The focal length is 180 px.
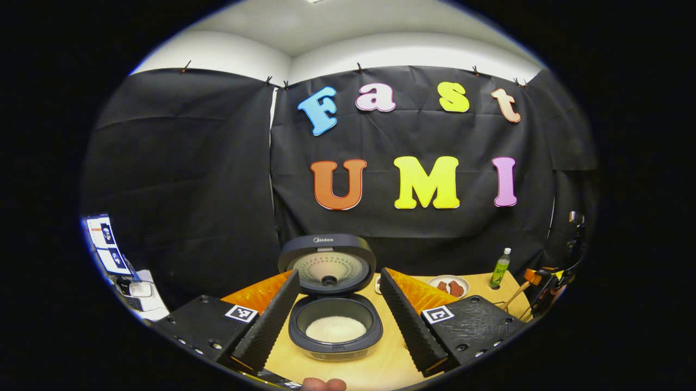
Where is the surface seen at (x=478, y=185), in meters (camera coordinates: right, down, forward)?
(0.646, -0.063, 0.675)

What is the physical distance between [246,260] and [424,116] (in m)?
1.331

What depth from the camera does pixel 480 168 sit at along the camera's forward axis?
0.667 metres

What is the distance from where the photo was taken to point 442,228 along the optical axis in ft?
2.478

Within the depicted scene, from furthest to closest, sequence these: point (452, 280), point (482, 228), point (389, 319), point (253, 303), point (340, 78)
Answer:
point (340, 78), point (482, 228), point (452, 280), point (389, 319), point (253, 303)

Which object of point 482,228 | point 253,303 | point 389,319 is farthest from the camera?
point 482,228

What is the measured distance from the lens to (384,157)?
2.704ft

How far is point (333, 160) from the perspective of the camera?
0.906m

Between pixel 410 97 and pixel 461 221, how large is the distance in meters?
0.772

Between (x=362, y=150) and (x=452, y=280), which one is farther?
(x=362, y=150)

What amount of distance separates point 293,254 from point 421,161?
728 mm

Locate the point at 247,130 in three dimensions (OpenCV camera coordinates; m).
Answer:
(-0.582, -0.444, 0.817)

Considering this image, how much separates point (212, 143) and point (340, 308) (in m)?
0.979

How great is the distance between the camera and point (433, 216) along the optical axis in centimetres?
77.1

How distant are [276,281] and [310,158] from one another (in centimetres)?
90.4

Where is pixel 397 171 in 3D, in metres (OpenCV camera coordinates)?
(0.243, -0.140, 0.812)

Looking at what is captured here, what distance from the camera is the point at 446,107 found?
66.8cm

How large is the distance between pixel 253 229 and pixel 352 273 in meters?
0.766

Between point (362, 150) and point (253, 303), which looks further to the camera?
point (362, 150)

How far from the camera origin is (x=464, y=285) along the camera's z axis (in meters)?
0.493

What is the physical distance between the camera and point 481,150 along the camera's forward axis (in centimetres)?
64.4

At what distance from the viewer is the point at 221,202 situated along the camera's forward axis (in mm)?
731

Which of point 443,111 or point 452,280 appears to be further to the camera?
point 443,111
